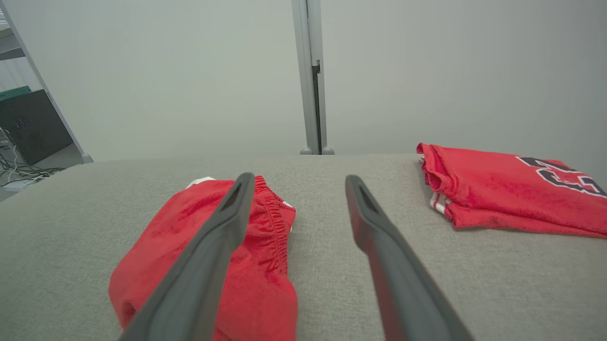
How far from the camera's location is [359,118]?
66.4 centimetres

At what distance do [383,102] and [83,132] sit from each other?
114.4cm

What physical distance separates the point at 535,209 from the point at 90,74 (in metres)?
1.17

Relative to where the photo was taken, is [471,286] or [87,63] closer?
[471,286]

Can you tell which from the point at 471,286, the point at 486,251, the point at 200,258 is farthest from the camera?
the point at 486,251

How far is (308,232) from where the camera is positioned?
0.26 m

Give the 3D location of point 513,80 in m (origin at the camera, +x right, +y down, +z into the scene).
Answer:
(0.515, -0.212, 0.539)

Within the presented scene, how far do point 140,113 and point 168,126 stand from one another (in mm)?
112

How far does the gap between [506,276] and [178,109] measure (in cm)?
87.2

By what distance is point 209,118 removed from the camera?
756 millimetres

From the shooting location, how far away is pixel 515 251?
215 millimetres

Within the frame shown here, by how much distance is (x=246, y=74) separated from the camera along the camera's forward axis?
0.66 m

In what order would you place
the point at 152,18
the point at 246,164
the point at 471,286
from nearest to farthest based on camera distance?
the point at 471,286
the point at 246,164
the point at 152,18

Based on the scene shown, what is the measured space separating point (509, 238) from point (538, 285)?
53mm

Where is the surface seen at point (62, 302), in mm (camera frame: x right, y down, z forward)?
(-241, 136, 217)

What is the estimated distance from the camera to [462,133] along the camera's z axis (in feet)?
2.06

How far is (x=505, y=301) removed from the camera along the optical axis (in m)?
0.18

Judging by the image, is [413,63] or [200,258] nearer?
[200,258]

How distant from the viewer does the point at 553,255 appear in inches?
8.15

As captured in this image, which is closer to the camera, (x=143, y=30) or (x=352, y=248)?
(x=352, y=248)

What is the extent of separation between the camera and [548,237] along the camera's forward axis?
0.22 meters

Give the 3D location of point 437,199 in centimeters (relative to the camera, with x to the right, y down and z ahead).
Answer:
(16.1, 3.8, 27.0)

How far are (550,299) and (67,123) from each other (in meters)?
1.39
